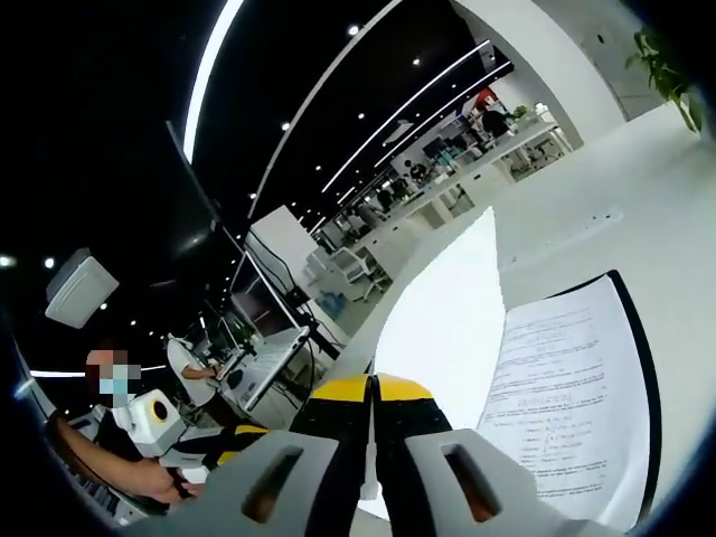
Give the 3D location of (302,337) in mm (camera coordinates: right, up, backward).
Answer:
(-160, -156, -547)

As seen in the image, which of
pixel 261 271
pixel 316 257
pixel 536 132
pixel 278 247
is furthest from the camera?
pixel 278 247

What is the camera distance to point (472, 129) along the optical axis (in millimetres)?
3824

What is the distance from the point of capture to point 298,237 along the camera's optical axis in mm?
4771

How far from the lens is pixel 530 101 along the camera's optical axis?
12.053 feet

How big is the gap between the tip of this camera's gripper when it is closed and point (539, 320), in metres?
0.239

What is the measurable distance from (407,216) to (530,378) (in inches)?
103.76

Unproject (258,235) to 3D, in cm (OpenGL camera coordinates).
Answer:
(-222.3, 77.3, -440.9)

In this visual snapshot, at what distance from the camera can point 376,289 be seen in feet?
11.814

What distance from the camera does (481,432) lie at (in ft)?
0.584

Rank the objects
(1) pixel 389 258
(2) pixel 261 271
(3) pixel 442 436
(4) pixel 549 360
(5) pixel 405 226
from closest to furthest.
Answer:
(3) pixel 442 436, (4) pixel 549 360, (2) pixel 261 271, (5) pixel 405 226, (1) pixel 389 258

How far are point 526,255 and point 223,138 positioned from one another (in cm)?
317.1

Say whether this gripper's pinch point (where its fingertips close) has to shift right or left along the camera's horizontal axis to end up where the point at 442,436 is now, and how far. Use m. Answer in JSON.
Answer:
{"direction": "right", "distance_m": 0.019}

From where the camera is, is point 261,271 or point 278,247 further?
point 278,247

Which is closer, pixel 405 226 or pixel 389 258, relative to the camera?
pixel 405 226

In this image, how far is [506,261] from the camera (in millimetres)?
435

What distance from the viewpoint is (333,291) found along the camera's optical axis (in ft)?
13.546

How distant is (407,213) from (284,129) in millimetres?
2040

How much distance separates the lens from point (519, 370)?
0.204 m

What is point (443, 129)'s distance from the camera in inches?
164.19

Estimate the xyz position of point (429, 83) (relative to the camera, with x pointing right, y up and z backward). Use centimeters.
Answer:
(124.0, 389.0, -355.7)

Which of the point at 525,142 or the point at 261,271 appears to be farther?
the point at 525,142

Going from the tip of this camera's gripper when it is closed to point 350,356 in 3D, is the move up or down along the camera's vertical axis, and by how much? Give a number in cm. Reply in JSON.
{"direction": "down", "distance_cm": 15.7}

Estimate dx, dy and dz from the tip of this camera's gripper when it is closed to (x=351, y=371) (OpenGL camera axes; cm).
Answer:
(-4.2, -16.8, -39.2)

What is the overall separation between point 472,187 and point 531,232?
6.212ft

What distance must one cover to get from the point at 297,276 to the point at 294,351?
4.125m

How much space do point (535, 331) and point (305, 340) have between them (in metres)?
0.492
